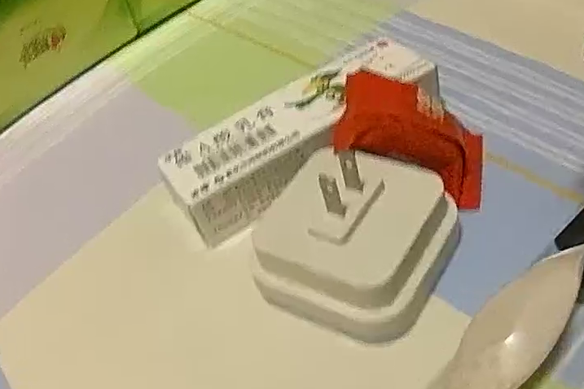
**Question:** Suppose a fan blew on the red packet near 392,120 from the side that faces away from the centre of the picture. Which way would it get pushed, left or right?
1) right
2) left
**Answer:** 2

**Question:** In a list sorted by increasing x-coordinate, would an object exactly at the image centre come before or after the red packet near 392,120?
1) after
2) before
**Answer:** 2

